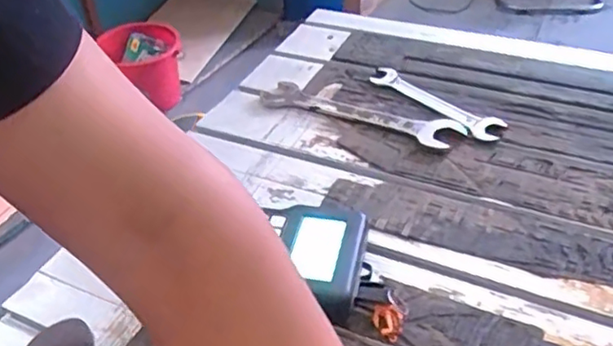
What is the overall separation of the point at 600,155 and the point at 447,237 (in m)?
0.215

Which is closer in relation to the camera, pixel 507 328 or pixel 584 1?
pixel 507 328

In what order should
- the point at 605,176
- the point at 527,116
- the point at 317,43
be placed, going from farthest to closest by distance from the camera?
the point at 317,43 → the point at 527,116 → the point at 605,176

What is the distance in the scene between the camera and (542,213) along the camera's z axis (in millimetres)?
592

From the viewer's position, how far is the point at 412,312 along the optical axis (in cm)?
50.9

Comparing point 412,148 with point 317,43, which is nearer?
point 412,148

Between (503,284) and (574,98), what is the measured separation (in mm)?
322

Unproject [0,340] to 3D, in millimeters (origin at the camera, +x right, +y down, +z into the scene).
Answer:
(-258, 141, 516)

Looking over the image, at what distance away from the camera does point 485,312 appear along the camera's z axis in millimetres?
507

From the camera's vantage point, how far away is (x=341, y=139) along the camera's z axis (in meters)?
0.711

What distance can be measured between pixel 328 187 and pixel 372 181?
4.8 cm

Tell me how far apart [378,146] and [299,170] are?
0.317 ft

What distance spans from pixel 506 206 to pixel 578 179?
90 millimetres

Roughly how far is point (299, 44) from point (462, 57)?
0.765 ft

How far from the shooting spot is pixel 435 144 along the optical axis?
681mm

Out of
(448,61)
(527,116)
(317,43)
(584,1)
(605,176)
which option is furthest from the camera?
(584,1)

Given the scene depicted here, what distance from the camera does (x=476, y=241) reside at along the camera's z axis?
22.46 inches

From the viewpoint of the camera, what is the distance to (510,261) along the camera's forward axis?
0.550 meters

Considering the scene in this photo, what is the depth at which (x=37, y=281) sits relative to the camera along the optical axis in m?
0.563

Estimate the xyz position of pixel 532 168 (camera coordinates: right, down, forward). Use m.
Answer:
(0.239, -0.005, 0.645)

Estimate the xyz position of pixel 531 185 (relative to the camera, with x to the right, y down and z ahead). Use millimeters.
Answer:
(230, 13, 624)

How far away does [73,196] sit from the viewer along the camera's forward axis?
257mm
